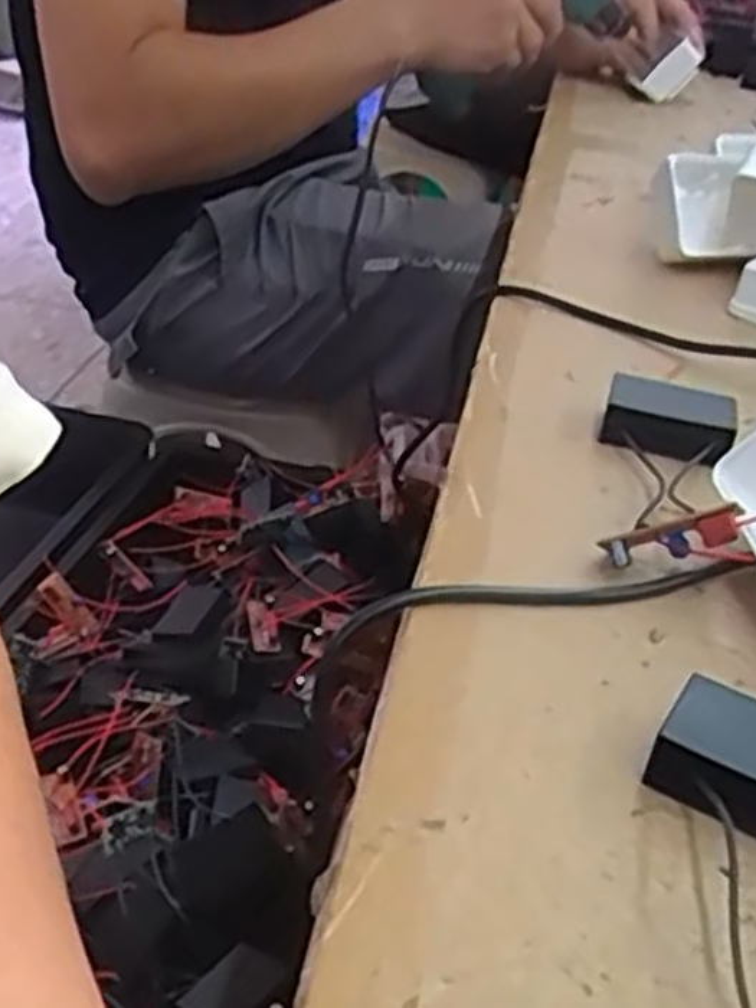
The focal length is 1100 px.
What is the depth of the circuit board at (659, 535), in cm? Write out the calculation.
Edges: (600, 548), (743, 509)
True size ≈ 4.6 cm
Size in the image = √((743 - 600)² + (548 - 509)²) = 148 px
Distance = focal length × true size / size in the image = 1100 × 4.6 / 148 = 34.2 cm
